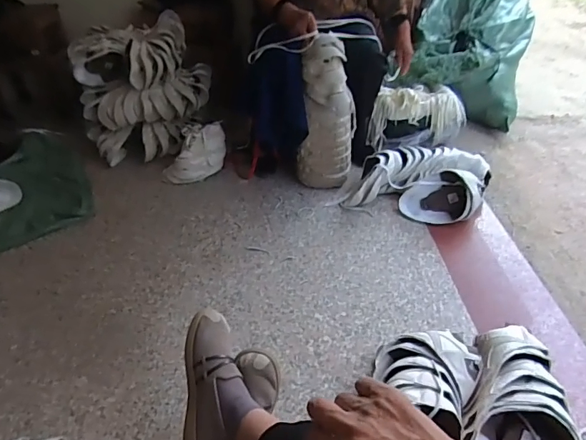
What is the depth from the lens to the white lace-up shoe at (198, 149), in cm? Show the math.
Edges: (164, 169), (221, 169)
Physical span across the line of sight ~ 19.6 cm
Span in pixels = 221 - 164 = 57 px
Focal length ~ 450 px
Distance = focal length * physical span / span in pixels = 450 * 19.6 / 57 = 154.7 cm
